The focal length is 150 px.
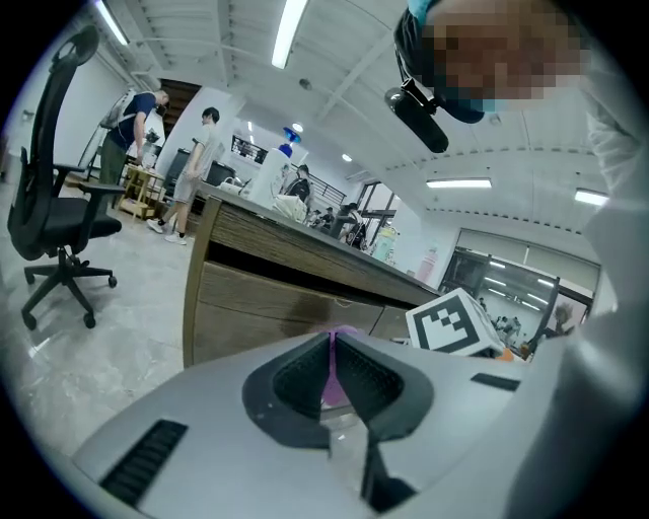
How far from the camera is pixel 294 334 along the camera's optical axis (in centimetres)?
26.0

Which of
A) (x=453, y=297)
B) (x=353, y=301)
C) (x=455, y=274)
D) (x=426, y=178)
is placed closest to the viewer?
(x=453, y=297)

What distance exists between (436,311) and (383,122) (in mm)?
2947

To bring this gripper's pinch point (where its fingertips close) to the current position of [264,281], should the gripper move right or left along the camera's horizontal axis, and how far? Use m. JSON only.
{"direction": "left", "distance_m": 0.100}

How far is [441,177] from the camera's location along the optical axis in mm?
2407

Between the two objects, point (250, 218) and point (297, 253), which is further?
point (297, 253)

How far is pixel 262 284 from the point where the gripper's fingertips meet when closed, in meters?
0.15

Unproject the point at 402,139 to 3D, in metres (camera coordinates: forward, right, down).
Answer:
(2.061, 1.277, -2.050)

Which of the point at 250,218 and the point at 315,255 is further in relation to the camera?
the point at 315,255

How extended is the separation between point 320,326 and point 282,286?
0.12m

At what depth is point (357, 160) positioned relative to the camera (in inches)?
116.00

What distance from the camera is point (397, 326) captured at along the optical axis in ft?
1.31

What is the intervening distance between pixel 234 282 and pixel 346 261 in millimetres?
177

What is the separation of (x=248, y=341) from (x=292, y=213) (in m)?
0.31

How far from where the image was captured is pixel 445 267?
132.47 inches

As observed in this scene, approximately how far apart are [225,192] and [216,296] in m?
0.14

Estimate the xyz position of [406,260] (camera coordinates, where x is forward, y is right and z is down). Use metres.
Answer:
(4.327, 2.386, 0.026)

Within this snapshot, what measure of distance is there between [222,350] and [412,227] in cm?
519.2

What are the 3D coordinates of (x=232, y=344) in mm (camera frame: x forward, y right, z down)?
(215, -160, 144)

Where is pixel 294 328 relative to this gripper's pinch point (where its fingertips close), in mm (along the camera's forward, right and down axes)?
(147, -66, 72)

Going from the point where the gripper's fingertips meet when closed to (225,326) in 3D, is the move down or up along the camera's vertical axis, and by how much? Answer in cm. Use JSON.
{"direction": "down", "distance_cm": 5.3}

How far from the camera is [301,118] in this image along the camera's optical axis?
2.25 metres

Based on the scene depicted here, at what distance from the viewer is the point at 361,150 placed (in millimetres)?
2828

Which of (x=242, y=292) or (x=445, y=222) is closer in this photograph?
(x=242, y=292)

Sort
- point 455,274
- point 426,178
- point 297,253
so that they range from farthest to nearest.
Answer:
point 455,274 > point 426,178 > point 297,253

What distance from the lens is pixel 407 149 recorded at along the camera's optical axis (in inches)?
87.92

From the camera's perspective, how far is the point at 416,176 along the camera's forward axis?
2851 millimetres
